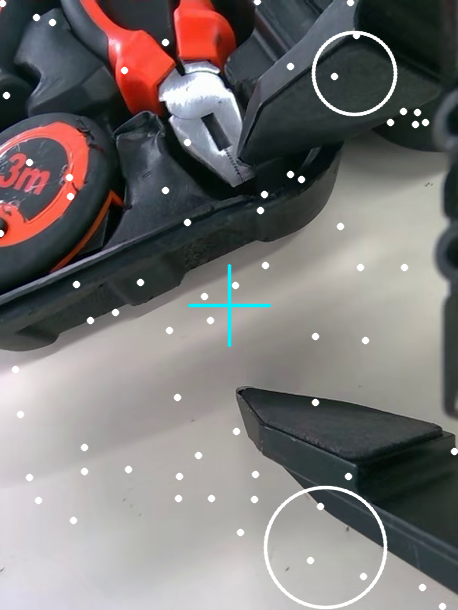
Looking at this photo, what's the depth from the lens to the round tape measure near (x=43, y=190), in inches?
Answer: Approximately 4.1 inches.
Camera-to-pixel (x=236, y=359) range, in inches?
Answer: Approximately 4.3 inches.
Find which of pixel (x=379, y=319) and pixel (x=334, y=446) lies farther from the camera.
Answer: Pixel (x=379, y=319).
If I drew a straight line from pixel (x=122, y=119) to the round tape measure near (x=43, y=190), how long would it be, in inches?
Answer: Approximately 1.7 inches.
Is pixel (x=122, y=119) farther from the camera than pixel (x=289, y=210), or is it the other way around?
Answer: Pixel (x=122, y=119).
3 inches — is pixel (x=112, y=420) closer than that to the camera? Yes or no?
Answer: No.
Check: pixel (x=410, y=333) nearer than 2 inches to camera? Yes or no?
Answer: No.
